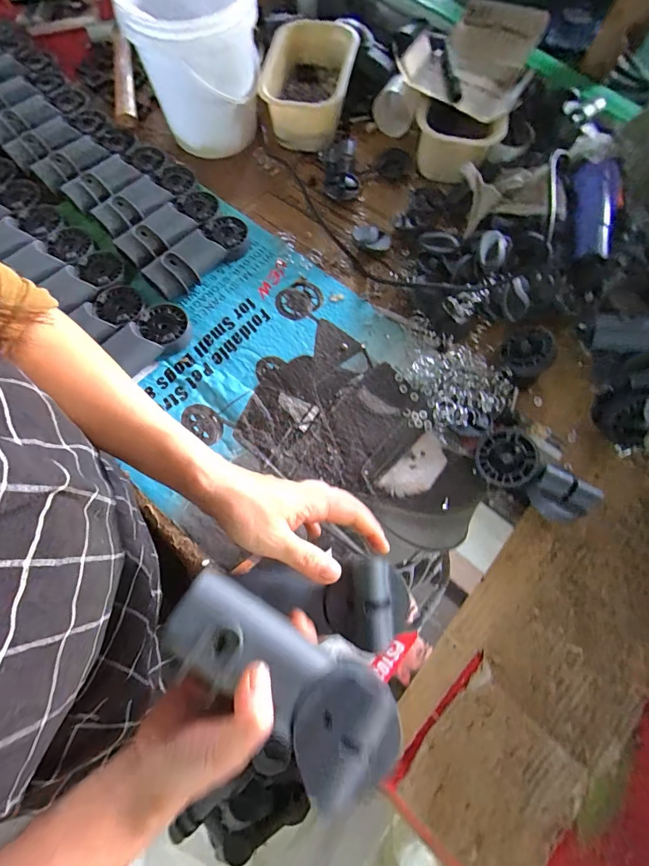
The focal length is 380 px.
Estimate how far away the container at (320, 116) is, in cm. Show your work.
Edges: (323, 20), (288, 150)
Physical size ≈ 21.6 cm
Size in the image = √((323 - 288)² + (150 - 20)²) = 135 px
Distance from the camera = focal length · physical size / size in the image = 380 · 21.6 / 135 = 60.8 cm
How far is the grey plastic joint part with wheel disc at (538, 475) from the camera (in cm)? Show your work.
Edges: (483, 437), (584, 516)
Physical size ≈ 14.7 cm
Size in the image = √((584 - 483)² + (516 - 437)²) = 128 px
Distance from the camera = focal length · physical size / size in the image = 380 · 14.7 / 128 = 43.6 cm
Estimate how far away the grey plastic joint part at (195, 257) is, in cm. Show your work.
Edges: (153, 287), (245, 223)
Physical size ≈ 15.6 cm
Size in the image = √((245 - 153)² + (287 - 223)²) = 112 px
Distance from the camera = focal length · physical size / size in the image = 380 · 15.6 / 112 = 52.9 cm
